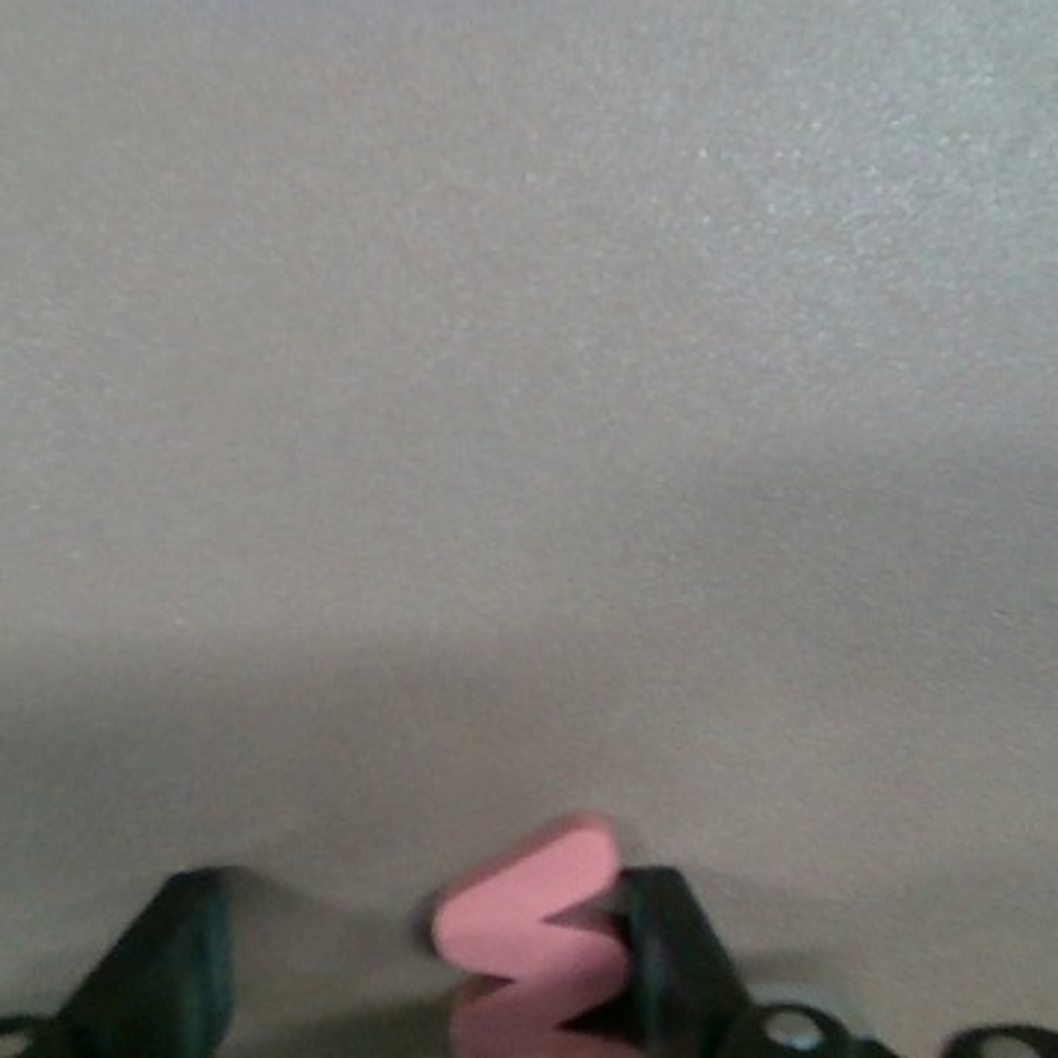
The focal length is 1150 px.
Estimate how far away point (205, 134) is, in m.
0.15
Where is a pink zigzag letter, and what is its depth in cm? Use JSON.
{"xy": [545, 967], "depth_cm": 14.9}
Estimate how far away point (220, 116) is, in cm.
14.9
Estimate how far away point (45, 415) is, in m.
0.15
